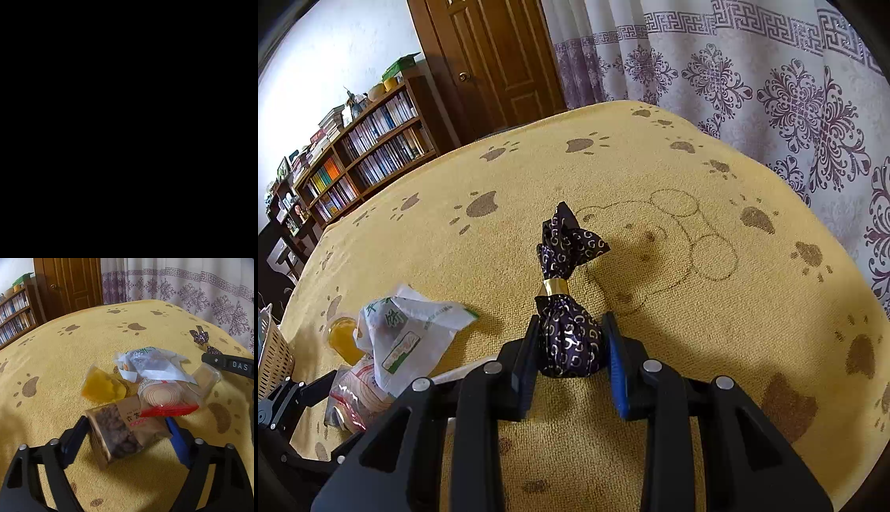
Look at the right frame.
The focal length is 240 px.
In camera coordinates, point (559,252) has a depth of 0.122m.
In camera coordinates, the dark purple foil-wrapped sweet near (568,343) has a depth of 0.097m.
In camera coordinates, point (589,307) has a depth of 0.137m.
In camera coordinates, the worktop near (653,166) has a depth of 0.219m.
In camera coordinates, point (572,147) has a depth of 0.281m.
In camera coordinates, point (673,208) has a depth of 0.175m.
